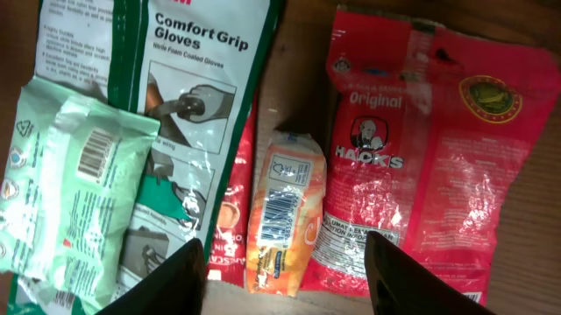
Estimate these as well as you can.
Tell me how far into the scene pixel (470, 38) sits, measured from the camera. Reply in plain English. Depth: 14.4 centimeters.
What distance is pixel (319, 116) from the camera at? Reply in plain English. Approximately 16.7 centimeters.
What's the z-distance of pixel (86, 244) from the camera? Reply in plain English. Roughly 16.2 centimeters.
